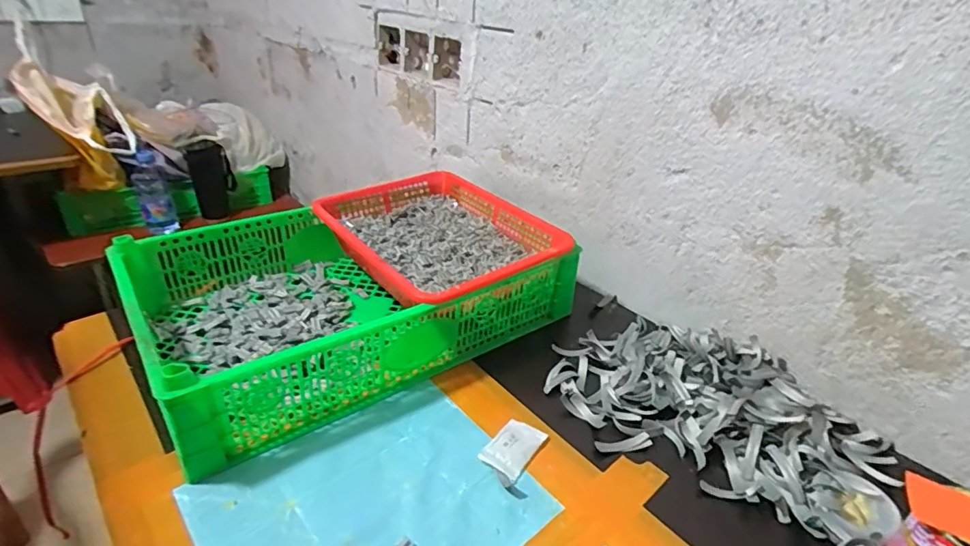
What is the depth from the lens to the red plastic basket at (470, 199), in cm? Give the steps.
Opposite edges: (311, 202), (574, 245)
True size across the view ≈ 35.2 cm
Apparent size = √((574 - 311)² + (245 - 202)²) = 266 px
Focal length ≈ 520 px
Distance from the camera = focal length · true size / apparent size = 520 · 35.2 / 266 = 68.8 cm
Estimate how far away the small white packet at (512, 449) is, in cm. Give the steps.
Opposite edges: (541, 431), (502, 485)
True size across the view ≈ 6.3 cm
Apparent size = √((541 - 502)² + (485 - 431)²) = 67 px
Distance from the camera = focal length · true size / apparent size = 520 · 6.3 / 67 = 48.9 cm
